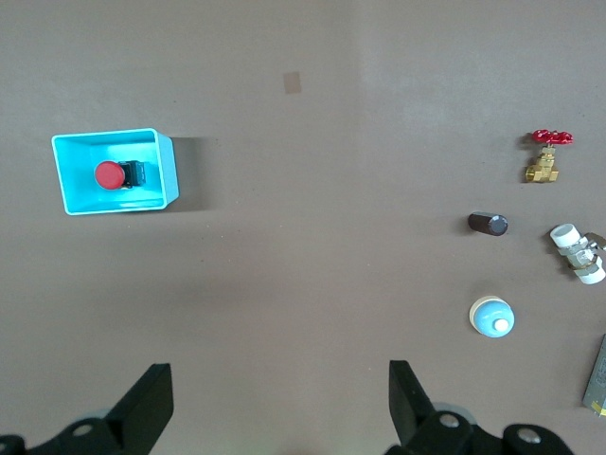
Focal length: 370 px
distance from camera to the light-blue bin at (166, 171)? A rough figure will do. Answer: ~51 cm
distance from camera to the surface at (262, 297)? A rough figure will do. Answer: ~60 cm
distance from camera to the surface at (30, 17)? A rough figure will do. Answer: ~52 cm
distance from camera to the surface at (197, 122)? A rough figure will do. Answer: ~55 cm
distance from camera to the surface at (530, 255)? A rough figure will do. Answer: ~58 cm
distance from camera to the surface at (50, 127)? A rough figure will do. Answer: ~55 cm
